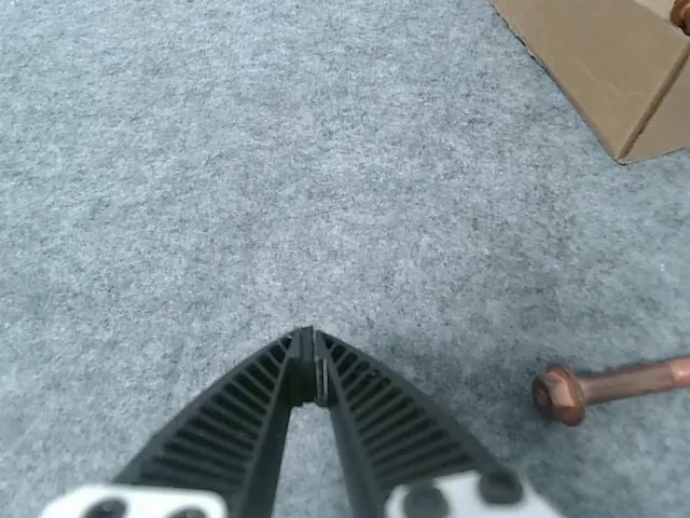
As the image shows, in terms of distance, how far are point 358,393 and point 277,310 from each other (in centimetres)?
9.6

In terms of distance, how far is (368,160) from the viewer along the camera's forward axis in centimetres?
23.3

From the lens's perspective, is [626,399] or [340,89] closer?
[626,399]

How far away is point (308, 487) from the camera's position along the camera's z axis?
0.534 feet

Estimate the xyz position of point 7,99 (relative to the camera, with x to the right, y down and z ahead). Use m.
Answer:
(-0.189, -0.089, 0.272)

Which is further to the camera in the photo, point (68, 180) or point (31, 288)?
point (68, 180)

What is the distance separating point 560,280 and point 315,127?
135mm

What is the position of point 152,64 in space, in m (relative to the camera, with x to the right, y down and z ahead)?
(-0.109, -0.111, 0.278)

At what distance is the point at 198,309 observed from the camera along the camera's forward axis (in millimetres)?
199

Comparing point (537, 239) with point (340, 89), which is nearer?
point (537, 239)

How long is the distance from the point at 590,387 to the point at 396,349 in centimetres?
6.7

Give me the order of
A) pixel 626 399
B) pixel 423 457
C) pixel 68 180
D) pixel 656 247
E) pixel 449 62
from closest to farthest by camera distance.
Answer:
pixel 423 457
pixel 626 399
pixel 656 247
pixel 68 180
pixel 449 62

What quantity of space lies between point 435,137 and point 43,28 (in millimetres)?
256

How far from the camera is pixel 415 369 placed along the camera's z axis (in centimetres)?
18.1

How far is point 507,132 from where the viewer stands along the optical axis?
0.24 metres

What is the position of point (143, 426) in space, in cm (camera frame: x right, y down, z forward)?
(-7.2, 6.1, 17.7)

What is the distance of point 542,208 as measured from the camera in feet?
0.70

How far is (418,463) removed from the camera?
0.270 feet

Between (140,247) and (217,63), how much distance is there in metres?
0.12

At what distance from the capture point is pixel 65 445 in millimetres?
175

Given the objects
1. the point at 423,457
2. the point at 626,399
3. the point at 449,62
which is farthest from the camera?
the point at 449,62

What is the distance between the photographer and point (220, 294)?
0.20 m

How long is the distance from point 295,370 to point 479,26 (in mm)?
244
